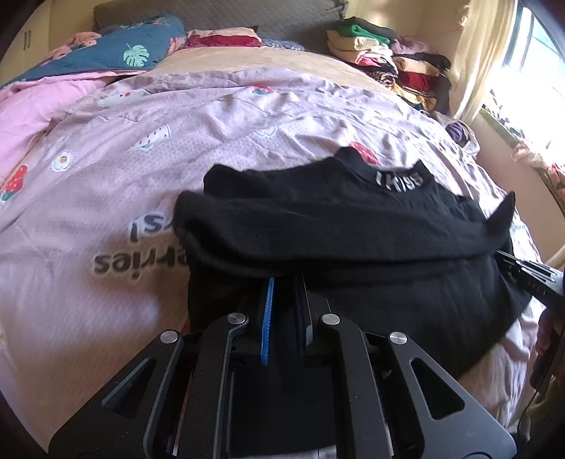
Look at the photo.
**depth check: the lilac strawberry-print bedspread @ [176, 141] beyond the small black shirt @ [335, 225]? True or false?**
True.

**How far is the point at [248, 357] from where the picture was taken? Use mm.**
63 mm.

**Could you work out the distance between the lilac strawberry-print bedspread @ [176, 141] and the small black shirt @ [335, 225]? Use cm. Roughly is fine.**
20 cm.

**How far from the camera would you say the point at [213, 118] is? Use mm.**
263 mm.

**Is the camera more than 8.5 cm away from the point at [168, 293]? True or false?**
True.

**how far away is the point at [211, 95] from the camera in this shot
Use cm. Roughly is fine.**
32 cm.

